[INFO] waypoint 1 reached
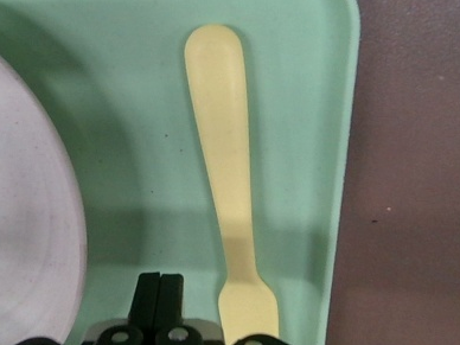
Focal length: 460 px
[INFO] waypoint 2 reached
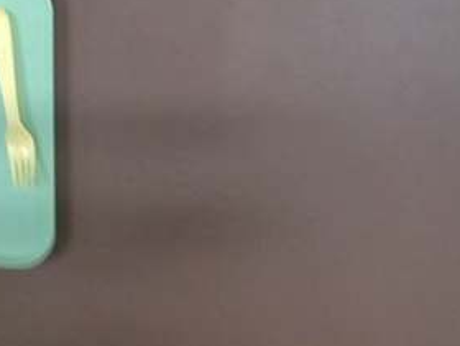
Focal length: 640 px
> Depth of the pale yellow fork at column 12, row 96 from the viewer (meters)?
about 0.581m
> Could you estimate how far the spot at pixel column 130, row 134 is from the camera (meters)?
about 0.580m
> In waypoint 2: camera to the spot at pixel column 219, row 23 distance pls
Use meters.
about 0.553m
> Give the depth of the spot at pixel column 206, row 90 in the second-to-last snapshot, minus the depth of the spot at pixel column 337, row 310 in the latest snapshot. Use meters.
-0.414m
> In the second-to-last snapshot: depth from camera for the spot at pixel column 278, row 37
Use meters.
about 0.168m
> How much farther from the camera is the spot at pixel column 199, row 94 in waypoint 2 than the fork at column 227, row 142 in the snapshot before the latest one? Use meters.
0.384m
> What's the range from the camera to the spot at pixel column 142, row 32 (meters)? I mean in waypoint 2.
about 0.562m
